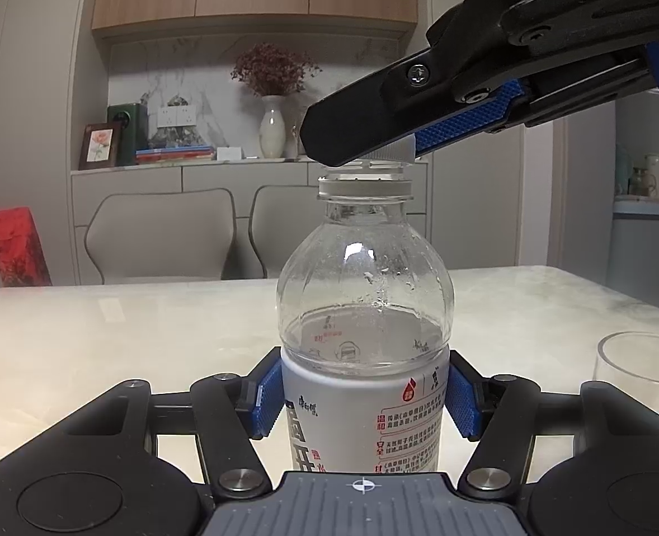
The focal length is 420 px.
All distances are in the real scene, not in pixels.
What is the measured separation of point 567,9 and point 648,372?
0.239 m

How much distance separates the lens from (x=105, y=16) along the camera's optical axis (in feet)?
4.063

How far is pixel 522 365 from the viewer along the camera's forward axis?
0.372 metres

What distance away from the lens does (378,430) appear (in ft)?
0.390

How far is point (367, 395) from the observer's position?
11.6 centimetres

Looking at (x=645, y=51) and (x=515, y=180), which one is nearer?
(x=645, y=51)

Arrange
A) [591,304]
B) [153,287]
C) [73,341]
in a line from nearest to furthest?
[73,341]
[591,304]
[153,287]

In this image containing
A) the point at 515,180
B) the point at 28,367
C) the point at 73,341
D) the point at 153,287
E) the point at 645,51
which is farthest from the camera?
the point at 515,180

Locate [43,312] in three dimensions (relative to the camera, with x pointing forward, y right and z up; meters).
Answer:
(0.519, -0.427, -0.066)

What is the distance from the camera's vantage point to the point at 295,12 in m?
1.361

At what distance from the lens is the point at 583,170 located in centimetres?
127.1

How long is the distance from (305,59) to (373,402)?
1575 mm

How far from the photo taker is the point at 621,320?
0.460 metres

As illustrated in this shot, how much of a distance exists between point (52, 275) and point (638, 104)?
3.046 meters

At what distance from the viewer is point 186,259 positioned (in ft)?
3.938

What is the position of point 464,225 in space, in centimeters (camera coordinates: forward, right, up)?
(153.3, 50.9, 16.0)

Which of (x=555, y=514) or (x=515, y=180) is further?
(x=515, y=180)

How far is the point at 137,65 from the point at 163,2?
35.1 centimetres

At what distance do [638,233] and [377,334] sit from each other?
201.5cm

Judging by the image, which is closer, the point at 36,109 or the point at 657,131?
the point at 36,109

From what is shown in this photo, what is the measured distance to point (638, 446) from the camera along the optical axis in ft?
0.187

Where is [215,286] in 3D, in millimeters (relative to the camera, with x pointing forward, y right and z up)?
(659, -183, -30)

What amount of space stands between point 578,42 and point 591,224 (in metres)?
1.541
